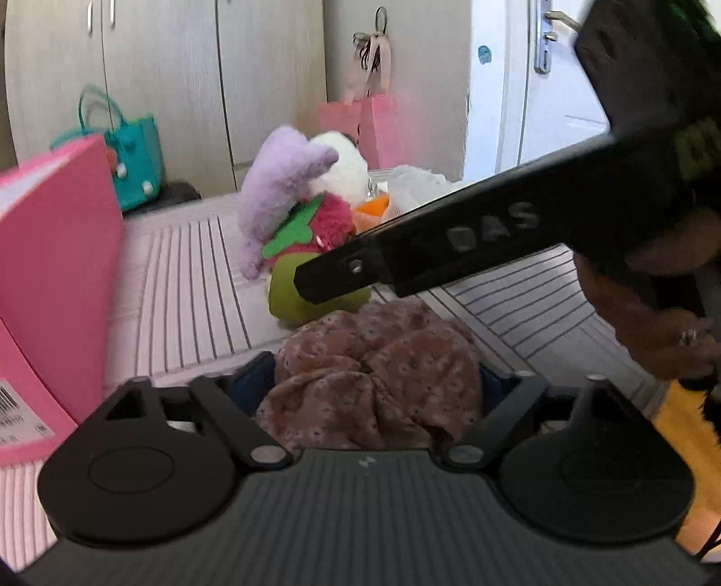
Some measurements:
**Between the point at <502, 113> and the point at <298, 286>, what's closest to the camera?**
the point at <298, 286>

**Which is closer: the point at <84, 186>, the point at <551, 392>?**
the point at <551, 392>

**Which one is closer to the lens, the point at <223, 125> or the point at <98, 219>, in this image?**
the point at <98, 219>

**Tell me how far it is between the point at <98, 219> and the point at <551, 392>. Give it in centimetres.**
31.0 centimetres

